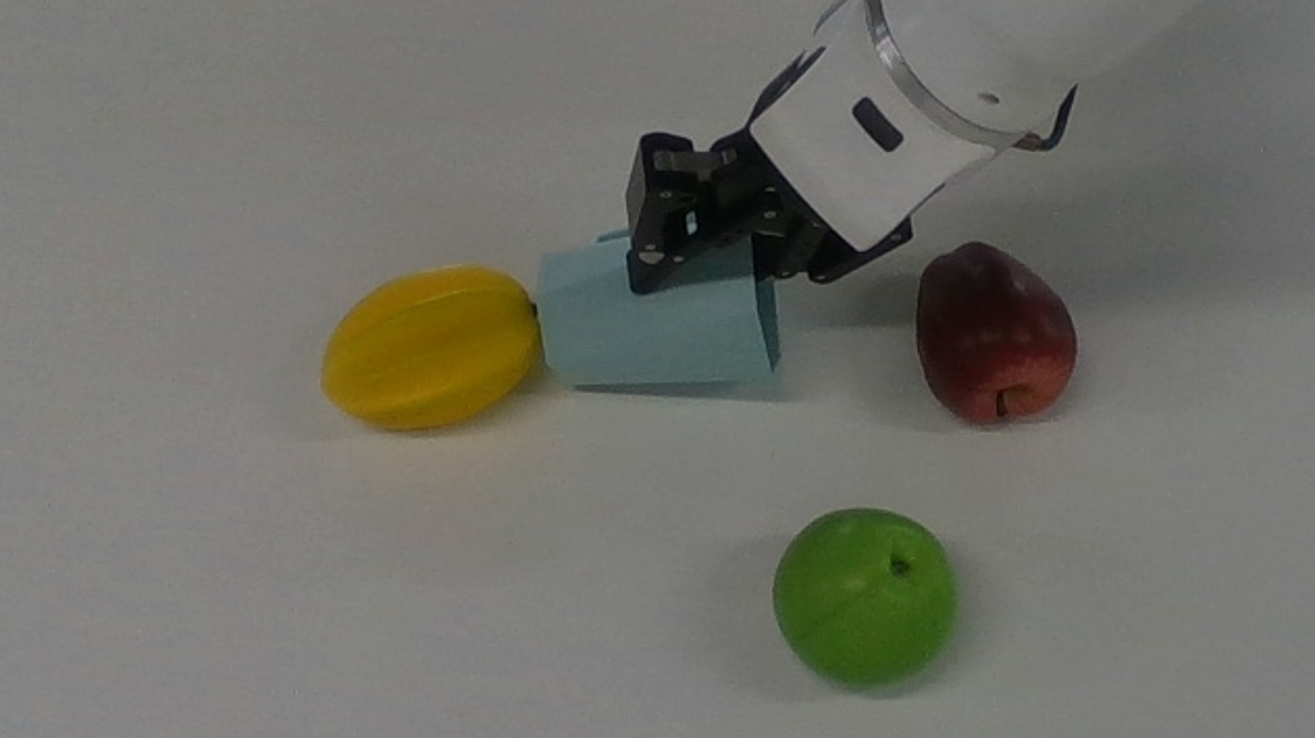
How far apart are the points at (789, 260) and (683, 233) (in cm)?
5.0
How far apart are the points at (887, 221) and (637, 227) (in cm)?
15.9
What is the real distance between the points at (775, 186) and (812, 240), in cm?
6.6
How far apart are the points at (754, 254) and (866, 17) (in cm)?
19.5
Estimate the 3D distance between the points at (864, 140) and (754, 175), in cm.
10.3
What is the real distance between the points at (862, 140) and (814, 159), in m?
0.02
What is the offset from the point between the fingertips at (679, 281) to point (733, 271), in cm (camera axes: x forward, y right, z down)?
0.0, 2.6, -0.5
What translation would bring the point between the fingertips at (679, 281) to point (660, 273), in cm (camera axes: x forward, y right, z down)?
-3.7, -0.5, -0.1
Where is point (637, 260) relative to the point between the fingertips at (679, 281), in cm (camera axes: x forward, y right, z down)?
-3.5, -1.6, -0.7
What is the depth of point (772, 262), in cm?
84.4
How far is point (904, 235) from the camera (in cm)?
83.3
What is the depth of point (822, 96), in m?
0.67
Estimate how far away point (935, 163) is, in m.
0.69
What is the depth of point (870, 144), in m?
0.68
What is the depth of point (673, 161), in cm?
76.9
